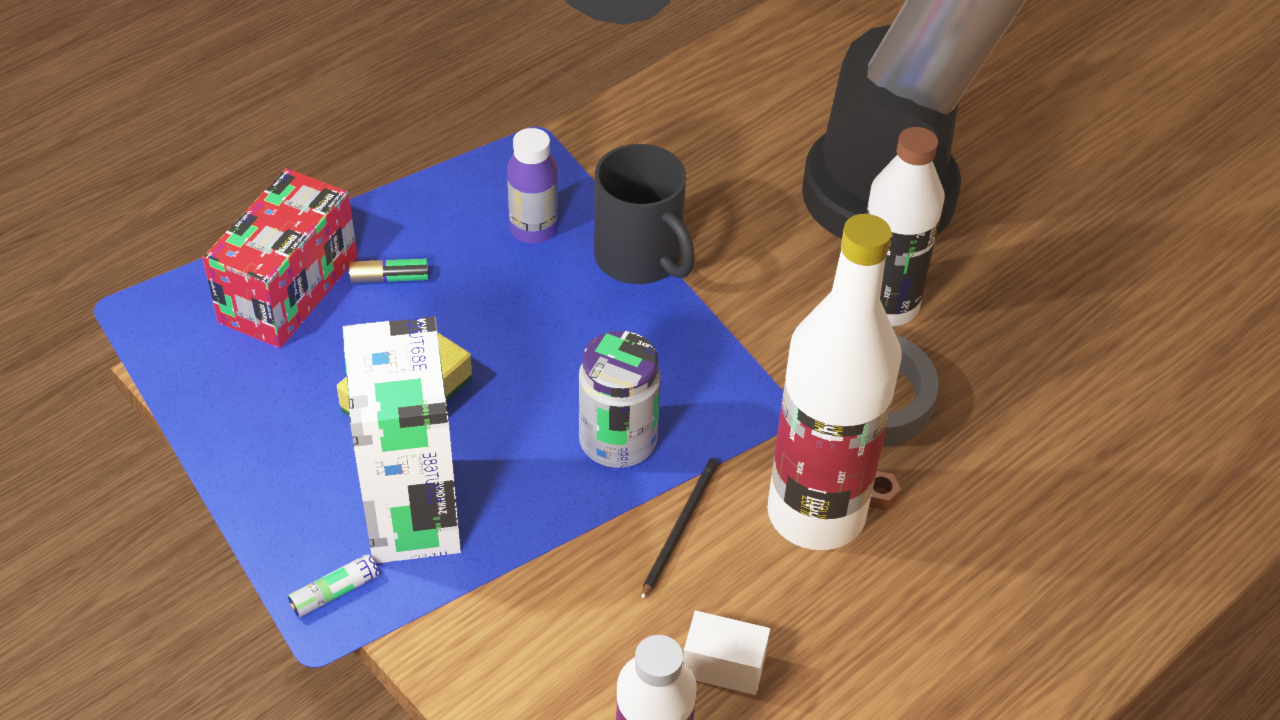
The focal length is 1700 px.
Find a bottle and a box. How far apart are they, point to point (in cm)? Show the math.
Bottle: pixel (837, 400), depth ≈ 114.7 cm
Box: pixel (281, 257), depth ≈ 135.2 cm
Difference in the image plane ≈ 43.2 cm
Depth difference = 135.2 − 114.7 = 20.5 cm
Distance = √(difference in the image plane² + depth difference²) = √(43.2² + 20.5²) = 47.8 cm
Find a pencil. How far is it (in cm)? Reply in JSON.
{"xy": [679, 526], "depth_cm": 128.0}
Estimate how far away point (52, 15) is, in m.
2.79
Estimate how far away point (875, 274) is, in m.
1.09
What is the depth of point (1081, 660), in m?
1.22
